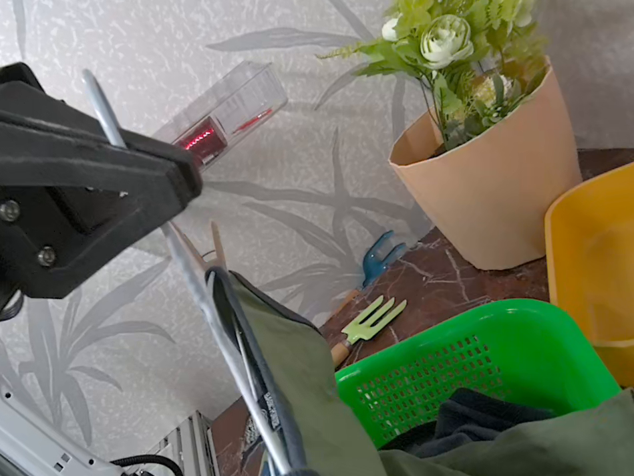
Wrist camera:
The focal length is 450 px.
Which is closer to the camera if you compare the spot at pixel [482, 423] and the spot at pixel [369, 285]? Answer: spot at pixel [482, 423]
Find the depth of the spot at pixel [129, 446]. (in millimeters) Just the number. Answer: 766
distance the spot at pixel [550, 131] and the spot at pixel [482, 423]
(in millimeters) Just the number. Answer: 316
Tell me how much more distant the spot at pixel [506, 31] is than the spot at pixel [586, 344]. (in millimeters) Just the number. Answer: 198
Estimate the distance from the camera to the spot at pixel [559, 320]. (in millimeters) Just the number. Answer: 381
